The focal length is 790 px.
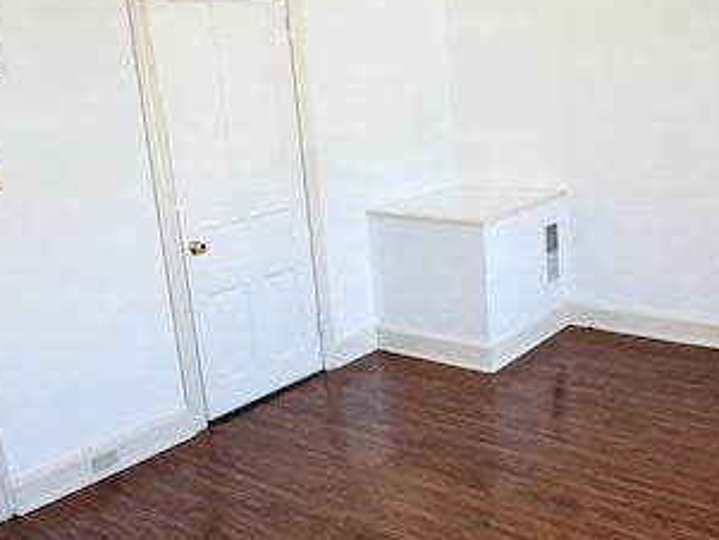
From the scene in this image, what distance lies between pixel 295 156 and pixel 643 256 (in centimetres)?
210

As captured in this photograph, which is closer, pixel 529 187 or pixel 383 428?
pixel 383 428

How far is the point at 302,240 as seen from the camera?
4467 mm

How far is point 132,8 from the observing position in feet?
11.9

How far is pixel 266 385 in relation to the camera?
14.4 ft

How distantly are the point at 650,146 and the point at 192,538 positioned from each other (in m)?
3.08

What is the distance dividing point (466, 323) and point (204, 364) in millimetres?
1401

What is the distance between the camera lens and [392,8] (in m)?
4.79

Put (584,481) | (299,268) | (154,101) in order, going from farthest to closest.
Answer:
(299,268)
(154,101)
(584,481)

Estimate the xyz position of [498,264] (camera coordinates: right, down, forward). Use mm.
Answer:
(778, -34, 4350)

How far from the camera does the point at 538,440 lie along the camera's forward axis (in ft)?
11.6

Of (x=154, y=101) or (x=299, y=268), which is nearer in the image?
(x=154, y=101)

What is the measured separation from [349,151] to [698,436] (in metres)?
2.47

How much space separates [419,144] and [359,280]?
97 centimetres

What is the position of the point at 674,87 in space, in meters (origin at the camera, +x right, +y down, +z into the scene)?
(1.75, -1.02, 4.16)

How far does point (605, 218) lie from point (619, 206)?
0.13 m

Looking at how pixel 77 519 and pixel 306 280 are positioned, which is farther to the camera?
pixel 306 280

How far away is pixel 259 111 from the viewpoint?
13.7ft

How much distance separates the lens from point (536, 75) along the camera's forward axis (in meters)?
4.74

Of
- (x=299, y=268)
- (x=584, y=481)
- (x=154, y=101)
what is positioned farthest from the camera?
(x=299, y=268)

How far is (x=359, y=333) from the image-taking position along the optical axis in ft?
15.9

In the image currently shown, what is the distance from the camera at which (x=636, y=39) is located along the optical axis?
4251 mm

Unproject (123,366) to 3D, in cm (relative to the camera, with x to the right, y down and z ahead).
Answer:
(-103, 43, 381)
